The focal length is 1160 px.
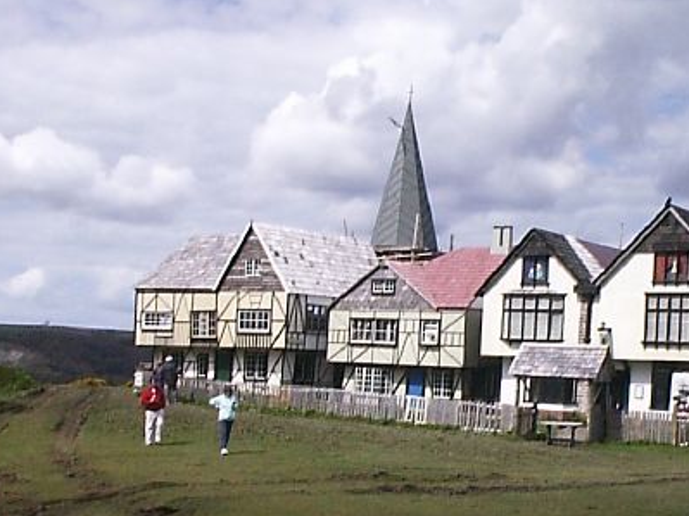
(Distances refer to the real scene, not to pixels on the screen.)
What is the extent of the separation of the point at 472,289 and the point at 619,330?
10172 millimetres

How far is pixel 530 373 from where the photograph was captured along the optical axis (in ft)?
152

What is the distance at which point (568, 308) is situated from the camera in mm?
49622

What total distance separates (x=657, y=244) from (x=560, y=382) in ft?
23.1

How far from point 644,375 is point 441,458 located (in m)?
18.2

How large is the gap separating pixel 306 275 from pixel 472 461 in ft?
109

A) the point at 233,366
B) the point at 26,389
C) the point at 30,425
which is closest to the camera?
the point at 30,425

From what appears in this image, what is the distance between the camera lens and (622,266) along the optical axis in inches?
1876

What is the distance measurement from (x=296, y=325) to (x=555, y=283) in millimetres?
16486

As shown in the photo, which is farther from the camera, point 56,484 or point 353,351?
point 353,351

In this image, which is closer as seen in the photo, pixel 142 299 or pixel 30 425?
pixel 30 425

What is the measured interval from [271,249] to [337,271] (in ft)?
16.7

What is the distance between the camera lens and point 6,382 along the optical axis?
55597mm

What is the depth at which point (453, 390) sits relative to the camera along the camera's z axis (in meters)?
56.0

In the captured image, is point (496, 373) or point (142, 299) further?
point (142, 299)

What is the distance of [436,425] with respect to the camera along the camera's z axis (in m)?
45.0

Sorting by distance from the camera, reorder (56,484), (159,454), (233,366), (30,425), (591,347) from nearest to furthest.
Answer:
1. (56,484)
2. (159,454)
3. (30,425)
4. (591,347)
5. (233,366)

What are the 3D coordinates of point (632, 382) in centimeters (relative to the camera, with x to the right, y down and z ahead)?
(1211, 521, 4790)

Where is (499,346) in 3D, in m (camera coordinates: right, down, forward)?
(6.98, 3.95, 51.68)

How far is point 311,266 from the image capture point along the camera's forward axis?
214ft

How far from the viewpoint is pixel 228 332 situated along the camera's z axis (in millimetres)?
63408

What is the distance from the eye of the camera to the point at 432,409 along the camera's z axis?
1788 inches

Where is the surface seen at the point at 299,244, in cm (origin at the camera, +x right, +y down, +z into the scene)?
(-251, -76, 6585)
